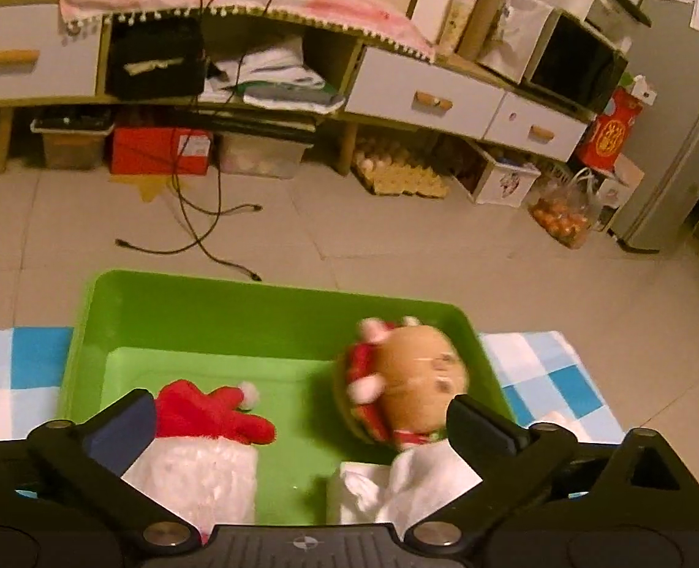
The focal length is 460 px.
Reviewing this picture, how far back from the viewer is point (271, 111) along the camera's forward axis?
95.1cm

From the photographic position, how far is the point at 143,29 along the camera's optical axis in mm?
707

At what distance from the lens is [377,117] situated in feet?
3.47

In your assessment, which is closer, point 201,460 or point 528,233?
point 201,460

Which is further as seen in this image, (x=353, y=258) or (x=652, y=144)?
(x=652, y=144)

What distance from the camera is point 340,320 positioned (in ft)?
0.99

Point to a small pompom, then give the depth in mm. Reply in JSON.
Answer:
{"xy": [249, 396], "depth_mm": 261}

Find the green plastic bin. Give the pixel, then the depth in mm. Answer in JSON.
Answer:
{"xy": [196, 309], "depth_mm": 264}

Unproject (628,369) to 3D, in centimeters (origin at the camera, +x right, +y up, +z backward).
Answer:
(77.6, -22.9, -108.2)

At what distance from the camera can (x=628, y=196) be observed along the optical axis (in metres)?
1.61

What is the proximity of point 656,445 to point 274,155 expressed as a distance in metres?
1.05

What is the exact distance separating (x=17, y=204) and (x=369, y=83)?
2.651 ft

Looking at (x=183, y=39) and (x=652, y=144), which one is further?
(x=652, y=144)

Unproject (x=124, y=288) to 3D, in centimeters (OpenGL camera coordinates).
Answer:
(-12.8, -0.2, -24.0)

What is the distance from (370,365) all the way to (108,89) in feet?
2.64

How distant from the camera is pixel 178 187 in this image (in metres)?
0.92

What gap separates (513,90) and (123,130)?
3.338ft

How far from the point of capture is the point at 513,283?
1.14 m

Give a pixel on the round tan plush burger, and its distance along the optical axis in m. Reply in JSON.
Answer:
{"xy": [404, 388], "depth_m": 0.242}

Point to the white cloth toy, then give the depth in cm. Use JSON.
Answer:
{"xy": [398, 486], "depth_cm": 20.3}

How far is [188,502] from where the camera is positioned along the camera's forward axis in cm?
16.0
